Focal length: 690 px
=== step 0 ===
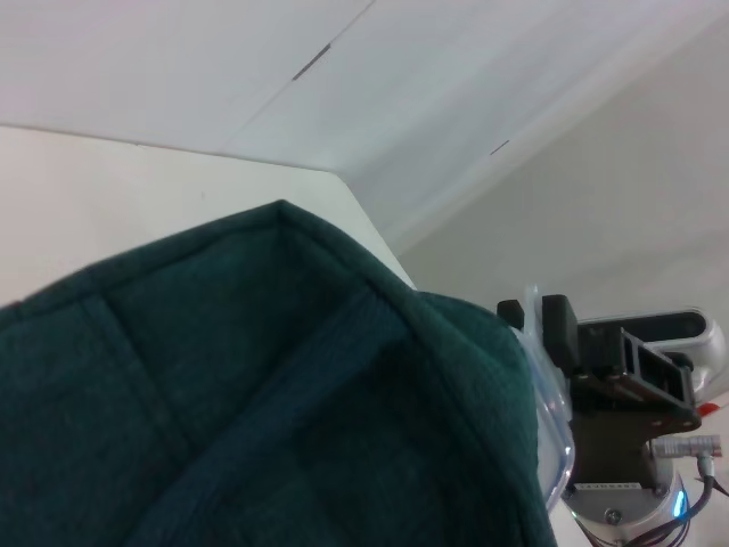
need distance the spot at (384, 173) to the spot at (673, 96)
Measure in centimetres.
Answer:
84 cm
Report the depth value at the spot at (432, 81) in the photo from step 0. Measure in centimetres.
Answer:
79 cm
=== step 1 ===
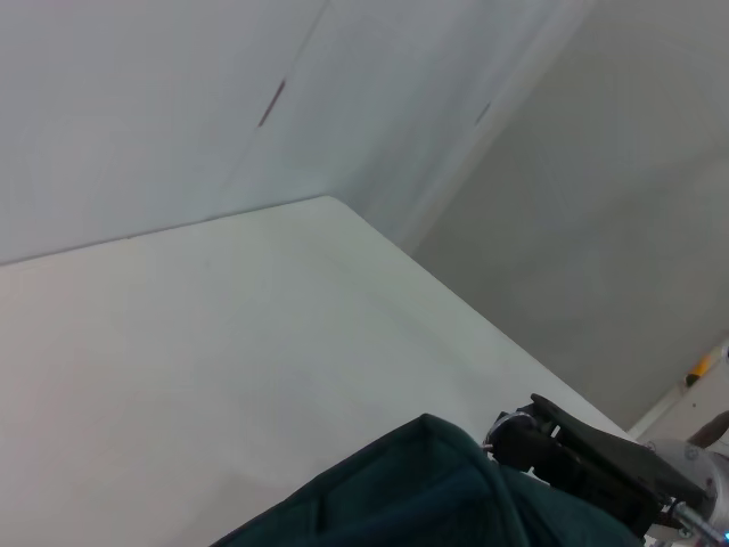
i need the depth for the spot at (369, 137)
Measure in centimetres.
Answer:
85 cm
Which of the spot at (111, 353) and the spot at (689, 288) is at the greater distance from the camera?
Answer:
The spot at (689, 288)
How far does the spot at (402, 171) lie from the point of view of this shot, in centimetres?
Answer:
110 cm
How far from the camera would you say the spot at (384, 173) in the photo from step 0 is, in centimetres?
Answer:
102 cm
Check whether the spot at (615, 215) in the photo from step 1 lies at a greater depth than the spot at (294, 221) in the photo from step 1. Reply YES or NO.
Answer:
YES
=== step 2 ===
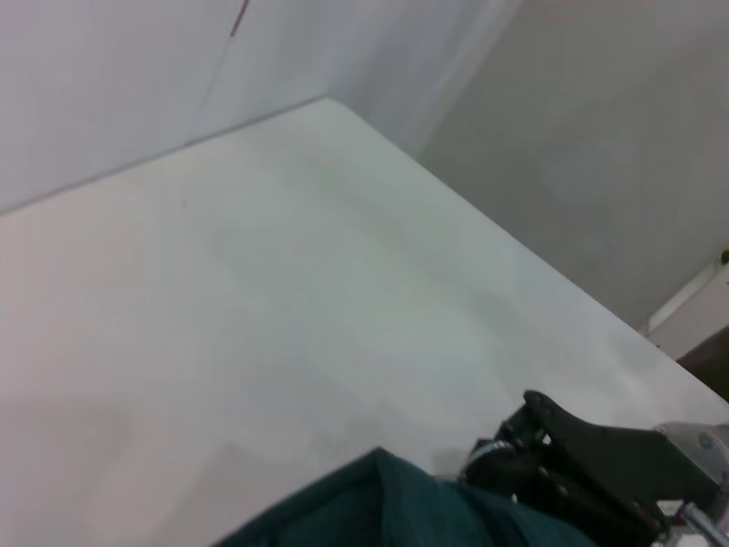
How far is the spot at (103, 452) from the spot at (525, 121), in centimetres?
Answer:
142 cm
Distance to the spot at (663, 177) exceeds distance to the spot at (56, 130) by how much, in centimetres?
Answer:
114 cm
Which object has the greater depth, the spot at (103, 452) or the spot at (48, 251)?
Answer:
The spot at (48, 251)
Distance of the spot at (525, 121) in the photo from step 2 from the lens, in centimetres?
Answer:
161 cm
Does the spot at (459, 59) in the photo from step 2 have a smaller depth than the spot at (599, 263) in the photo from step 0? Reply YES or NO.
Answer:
YES
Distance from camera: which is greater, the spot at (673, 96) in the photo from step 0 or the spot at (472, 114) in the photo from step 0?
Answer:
The spot at (673, 96) in the photo from step 0
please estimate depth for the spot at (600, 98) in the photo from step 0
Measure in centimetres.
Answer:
148 cm
